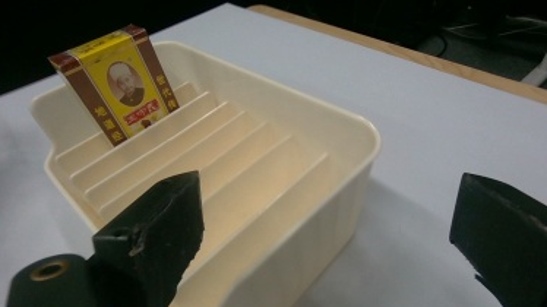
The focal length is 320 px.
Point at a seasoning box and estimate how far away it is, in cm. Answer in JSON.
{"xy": [111, 70], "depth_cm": 20.9}
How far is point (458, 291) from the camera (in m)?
0.204
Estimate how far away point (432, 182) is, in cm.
26.6
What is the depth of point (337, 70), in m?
0.398
